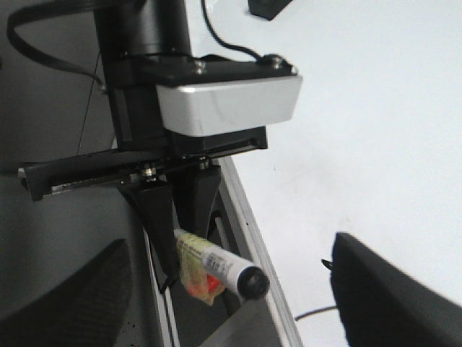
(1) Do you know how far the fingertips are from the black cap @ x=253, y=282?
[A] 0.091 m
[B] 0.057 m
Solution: B
